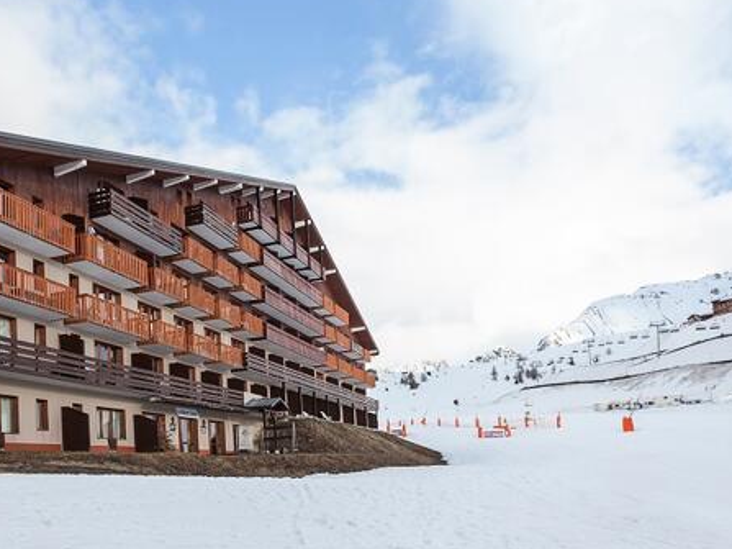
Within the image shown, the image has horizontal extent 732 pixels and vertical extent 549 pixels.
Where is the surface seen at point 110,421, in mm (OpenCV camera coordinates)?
(-9728, 5605, 30039)

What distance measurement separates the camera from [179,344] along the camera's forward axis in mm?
34442

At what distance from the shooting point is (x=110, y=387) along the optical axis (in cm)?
2900

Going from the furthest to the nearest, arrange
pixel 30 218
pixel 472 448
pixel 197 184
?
pixel 472 448 → pixel 197 184 → pixel 30 218

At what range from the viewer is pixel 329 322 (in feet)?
204

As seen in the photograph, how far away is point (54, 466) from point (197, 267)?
777 inches

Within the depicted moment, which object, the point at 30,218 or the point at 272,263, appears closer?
the point at 30,218

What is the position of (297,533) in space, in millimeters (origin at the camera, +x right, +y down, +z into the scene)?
(-1014, 3803, 11732)

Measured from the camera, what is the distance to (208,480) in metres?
18.9

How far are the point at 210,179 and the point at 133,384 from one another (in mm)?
12093

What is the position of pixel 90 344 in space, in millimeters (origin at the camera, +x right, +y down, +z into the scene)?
(-10350, 2640, 29758)

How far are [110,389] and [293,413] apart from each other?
2075 cm

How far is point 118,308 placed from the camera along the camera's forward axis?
3032cm

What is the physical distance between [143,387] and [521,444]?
74.9 ft

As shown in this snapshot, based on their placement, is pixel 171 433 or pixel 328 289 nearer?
pixel 171 433

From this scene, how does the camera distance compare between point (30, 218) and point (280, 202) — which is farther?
point (280, 202)

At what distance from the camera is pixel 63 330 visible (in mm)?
28063

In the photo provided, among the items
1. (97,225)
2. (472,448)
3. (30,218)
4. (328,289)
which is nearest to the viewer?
(30,218)

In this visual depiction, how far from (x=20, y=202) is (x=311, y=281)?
111 feet

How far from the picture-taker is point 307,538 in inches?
446

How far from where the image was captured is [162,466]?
22.4 metres

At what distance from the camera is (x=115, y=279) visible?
102ft

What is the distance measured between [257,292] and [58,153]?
19.3m
